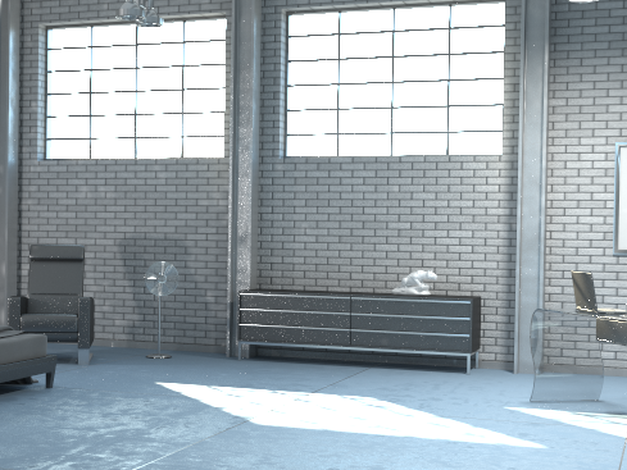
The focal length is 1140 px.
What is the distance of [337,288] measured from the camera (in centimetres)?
1129

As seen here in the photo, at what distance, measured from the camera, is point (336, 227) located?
11295 mm

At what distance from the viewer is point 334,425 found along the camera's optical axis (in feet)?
24.4

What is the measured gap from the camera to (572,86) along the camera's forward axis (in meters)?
10.7

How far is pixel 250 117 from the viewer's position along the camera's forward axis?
1124cm

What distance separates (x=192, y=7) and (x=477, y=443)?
6420 mm

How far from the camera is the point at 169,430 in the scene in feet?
23.1

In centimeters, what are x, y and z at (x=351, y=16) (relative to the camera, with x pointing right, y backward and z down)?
(38, -1146, -219)

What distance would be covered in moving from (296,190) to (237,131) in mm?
834

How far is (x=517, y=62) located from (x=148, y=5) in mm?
3455

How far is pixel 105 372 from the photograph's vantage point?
987 centimetres

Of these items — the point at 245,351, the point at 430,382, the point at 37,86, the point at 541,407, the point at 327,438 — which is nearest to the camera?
the point at 327,438

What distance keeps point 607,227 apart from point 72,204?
5495 millimetres

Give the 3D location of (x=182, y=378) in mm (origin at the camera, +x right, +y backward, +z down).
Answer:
(-1110, -9578, 1220)

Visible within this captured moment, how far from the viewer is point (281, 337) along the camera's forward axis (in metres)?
10.9

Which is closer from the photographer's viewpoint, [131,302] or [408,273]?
[408,273]

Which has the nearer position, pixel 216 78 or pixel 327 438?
pixel 327 438

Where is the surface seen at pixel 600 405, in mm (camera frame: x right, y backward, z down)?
(2132, -8683, 1275)

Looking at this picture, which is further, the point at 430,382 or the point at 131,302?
the point at 131,302

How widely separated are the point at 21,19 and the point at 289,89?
317 cm

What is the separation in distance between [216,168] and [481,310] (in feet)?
9.97

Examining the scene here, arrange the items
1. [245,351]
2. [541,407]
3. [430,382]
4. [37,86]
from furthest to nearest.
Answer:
[37,86]
[245,351]
[430,382]
[541,407]

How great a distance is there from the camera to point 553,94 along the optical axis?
421 inches
